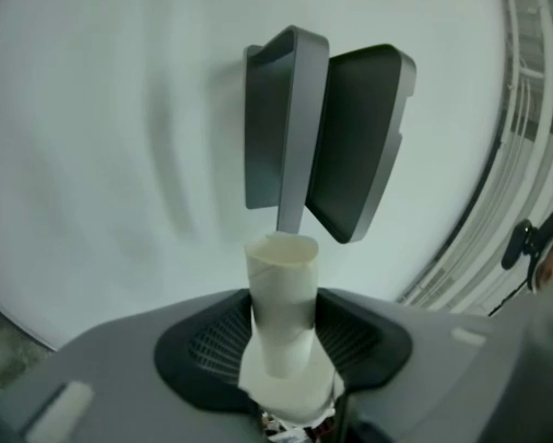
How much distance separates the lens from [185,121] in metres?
0.118

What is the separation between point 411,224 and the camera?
1.052 ft

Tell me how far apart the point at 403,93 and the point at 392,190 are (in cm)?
19.3

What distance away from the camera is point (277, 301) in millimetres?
95

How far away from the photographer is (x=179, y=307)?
0.074m

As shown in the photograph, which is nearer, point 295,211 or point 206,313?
point 206,313

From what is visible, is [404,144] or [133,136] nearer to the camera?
[133,136]

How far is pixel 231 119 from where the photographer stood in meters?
0.130

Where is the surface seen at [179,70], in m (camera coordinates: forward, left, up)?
(0.091, 0.080, 0.122)

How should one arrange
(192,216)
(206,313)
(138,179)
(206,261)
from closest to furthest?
(206,313) → (138,179) → (192,216) → (206,261)

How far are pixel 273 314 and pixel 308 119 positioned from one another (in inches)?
4.68

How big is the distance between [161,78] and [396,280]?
758mm

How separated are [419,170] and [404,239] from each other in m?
0.192

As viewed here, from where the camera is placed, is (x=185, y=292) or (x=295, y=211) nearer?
(x=295, y=211)

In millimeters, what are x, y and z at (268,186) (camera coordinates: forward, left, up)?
(181, 9, 39)

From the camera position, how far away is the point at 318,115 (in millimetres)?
80

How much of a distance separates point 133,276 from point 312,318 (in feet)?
0.806

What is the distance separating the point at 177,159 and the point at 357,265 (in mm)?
367

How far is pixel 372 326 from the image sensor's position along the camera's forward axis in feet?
0.201

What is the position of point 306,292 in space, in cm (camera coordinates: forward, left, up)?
(9.6, -1.8, -4.3)

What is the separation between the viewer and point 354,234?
0.446ft

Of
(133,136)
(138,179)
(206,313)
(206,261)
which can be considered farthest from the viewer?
(206,261)

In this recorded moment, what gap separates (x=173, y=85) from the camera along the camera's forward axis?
0.097 meters
